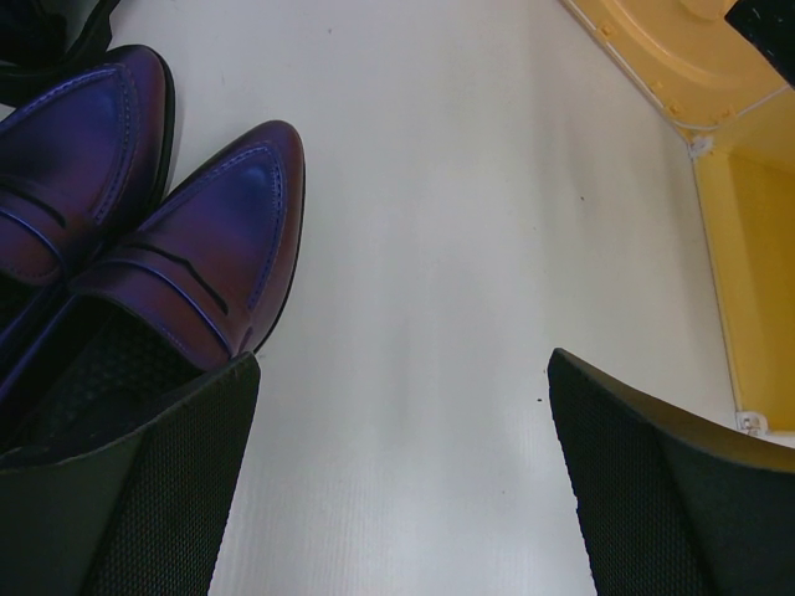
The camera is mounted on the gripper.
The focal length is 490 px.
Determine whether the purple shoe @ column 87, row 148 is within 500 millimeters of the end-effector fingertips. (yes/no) Yes
